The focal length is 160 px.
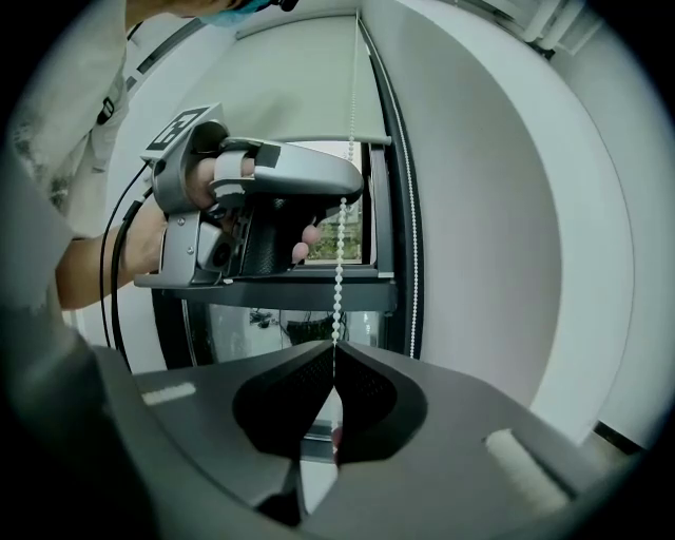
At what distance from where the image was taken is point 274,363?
6.8 cm

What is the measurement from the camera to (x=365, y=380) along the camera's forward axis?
0.073 meters

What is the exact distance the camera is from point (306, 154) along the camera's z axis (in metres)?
0.089

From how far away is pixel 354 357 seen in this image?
8.3cm

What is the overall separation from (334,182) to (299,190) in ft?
0.078

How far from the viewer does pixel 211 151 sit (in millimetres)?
85

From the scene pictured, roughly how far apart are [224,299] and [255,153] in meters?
0.384

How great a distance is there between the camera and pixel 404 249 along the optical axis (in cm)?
28.5

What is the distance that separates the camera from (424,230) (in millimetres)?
270

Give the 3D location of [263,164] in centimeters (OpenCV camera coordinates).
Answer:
(-4.8, -6.5, 8.4)

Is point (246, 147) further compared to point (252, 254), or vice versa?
point (252, 254)

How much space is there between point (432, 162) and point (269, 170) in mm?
258

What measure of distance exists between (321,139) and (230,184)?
31.2 cm

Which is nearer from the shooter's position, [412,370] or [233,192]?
[412,370]

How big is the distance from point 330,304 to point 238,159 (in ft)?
0.954

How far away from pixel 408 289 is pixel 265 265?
244 millimetres

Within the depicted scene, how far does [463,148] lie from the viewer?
0.438 ft

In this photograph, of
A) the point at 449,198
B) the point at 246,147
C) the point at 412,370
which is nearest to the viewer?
the point at 412,370

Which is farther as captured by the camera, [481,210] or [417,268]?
[417,268]

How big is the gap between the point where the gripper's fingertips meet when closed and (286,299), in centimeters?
25.5

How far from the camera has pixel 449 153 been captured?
16.3cm

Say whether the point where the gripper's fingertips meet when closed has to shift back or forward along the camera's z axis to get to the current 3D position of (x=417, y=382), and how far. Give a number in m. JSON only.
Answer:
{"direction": "back", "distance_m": 0.054}

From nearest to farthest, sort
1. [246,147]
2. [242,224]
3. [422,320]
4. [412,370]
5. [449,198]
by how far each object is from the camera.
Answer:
[412,370]
[246,147]
[242,224]
[449,198]
[422,320]

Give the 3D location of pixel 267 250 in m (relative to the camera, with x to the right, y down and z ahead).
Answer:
(-0.061, -0.014, 0.127)

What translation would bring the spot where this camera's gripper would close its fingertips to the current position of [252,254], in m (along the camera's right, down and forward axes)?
(-0.066, -0.064, 0.018)

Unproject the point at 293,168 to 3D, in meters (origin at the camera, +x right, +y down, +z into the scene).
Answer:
(-0.028, -0.062, 0.088)

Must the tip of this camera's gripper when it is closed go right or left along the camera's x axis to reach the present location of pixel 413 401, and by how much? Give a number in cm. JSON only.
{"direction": "right", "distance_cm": 3.3}
